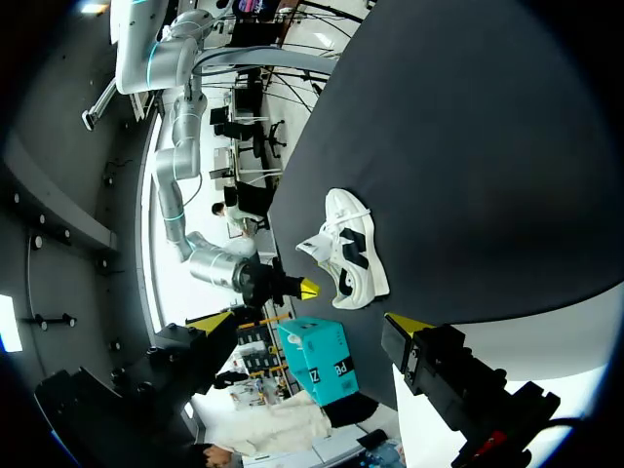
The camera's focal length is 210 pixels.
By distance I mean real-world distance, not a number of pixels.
### Q: distance between the spot at pixel 451,207 and the spot at pixel 149,127? Tell me briefly.
5.10 metres or so.

### Based on this photo, what's the distance between the spot at pixel 355,159 and the spot at pixel 260,215? Tell me briefly.
Close to 2.24 metres.

### how far away is the spot at pixel 355,159 from the camera in this shot
Answer in a sentence.
The depth is 0.46 metres.

### How much distance separates the camera from the spot at pixel 451,207? Tell me briefly.
About 0.26 metres.

### Does the camera see the spot at pixel 474,325 from a shorter distance than the spot at pixel 260,215?
Yep.

